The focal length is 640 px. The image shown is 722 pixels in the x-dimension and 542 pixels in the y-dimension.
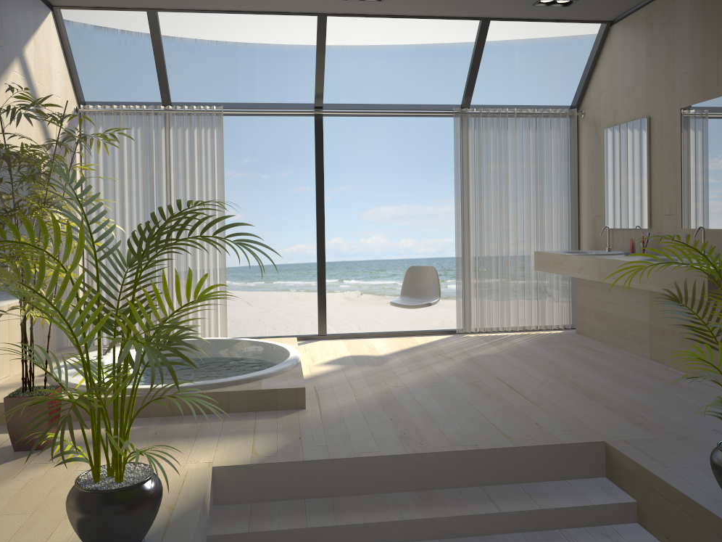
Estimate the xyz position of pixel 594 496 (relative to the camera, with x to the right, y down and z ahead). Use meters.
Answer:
(1.03, 1.00, 2.91)

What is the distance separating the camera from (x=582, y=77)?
586 centimetres

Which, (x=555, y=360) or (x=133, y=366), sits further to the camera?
(x=555, y=360)

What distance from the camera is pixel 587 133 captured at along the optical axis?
5.91 meters

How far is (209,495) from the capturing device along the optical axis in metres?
2.77

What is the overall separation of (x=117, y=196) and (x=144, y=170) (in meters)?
0.32

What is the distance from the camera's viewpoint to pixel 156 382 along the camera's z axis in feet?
14.3

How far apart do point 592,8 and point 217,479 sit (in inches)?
176

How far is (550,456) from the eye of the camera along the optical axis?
307 cm

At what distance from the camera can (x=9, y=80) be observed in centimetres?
404

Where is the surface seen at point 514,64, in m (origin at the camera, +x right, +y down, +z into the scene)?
(3.79, -5.09, 15.59)

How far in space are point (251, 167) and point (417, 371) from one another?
11966mm

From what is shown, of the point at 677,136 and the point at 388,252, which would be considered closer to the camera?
the point at 677,136

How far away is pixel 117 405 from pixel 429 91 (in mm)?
14880

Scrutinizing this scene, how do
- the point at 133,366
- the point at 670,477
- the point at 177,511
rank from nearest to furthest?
the point at 133,366, the point at 177,511, the point at 670,477

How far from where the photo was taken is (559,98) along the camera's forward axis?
50.7 feet

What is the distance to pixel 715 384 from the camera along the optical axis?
4101mm

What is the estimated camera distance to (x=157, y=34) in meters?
5.07

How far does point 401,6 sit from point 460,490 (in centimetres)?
364

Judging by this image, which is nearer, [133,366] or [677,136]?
[133,366]

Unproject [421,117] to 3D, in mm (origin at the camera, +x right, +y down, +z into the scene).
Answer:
(1523, -3846, 15941)

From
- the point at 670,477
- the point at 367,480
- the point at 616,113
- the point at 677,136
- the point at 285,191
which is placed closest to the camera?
the point at 670,477

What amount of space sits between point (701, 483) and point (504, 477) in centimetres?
83
